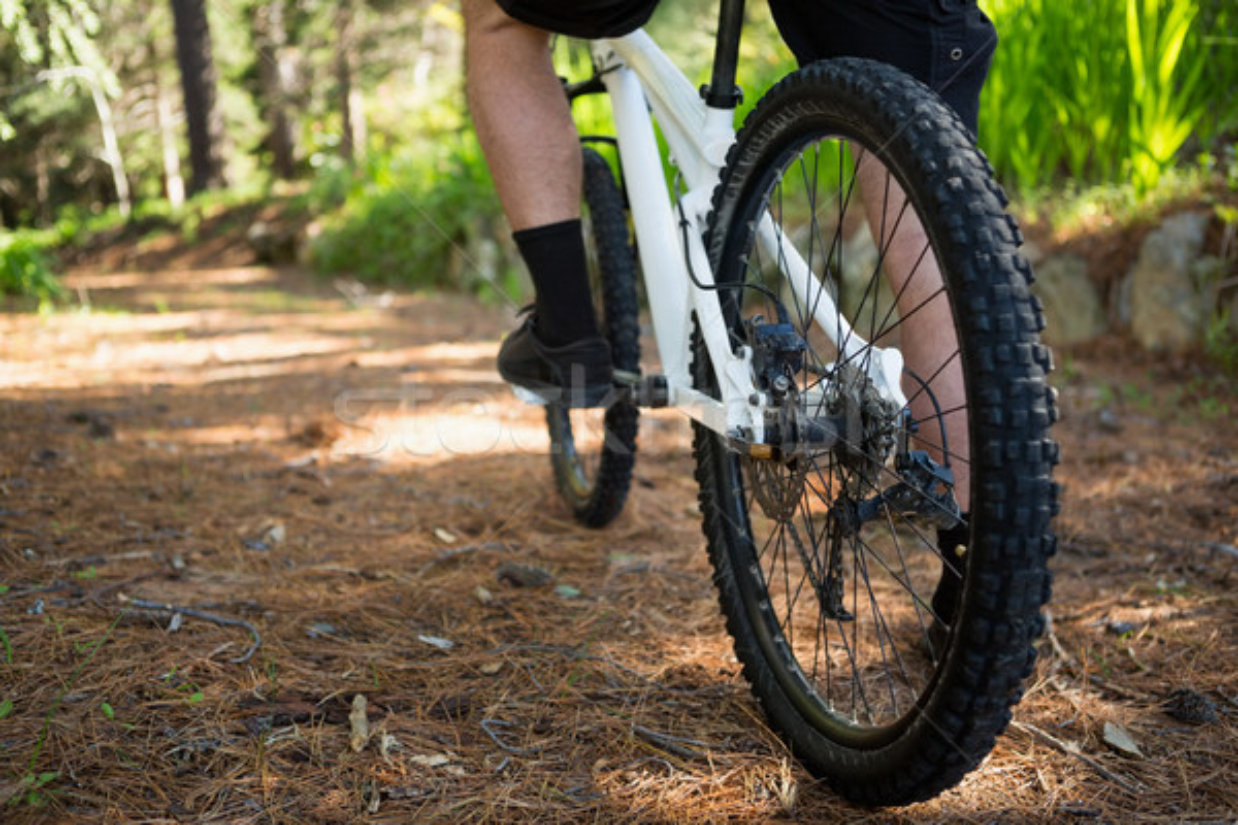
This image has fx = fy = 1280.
Of the knobby mountain bike tire near (849, 518) and the fallen twig near (205, 617), the camera is closer to the knobby mountain bike tire.
Of the white bicycle frame and point (182, 698), the camera is closer to point (182, 698).
Looking through the camera, the black sock near (558, 281) is about 1.39 m away.
